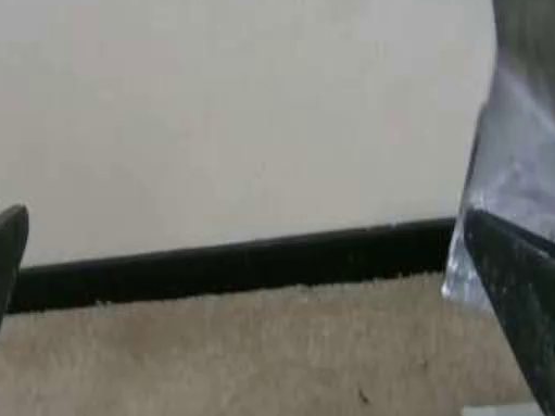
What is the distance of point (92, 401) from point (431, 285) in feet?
1.337

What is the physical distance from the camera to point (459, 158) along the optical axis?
2.031 feet

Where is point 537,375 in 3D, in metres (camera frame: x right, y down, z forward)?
(0.050, 0.024, 0.110)

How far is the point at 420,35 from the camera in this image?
565 mm

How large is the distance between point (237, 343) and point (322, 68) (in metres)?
0.247

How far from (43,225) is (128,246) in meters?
0.111

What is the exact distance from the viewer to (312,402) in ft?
1.786

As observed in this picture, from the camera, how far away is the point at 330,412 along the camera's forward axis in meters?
0.535

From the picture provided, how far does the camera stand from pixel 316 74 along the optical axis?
578mm

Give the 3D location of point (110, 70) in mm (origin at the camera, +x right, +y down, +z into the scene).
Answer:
(-184, -114, 568)

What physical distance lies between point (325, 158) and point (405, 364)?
0.188 metres

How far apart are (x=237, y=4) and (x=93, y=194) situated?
0.246 m

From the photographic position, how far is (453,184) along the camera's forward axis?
0.631 metres

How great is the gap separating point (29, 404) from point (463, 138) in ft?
1.818

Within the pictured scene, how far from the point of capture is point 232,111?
0.591 m

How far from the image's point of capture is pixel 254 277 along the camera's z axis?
2.157 feet

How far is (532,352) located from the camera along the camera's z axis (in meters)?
0.111

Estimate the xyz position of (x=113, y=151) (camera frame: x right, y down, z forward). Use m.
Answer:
(-0.193, -0.050, 0.605)
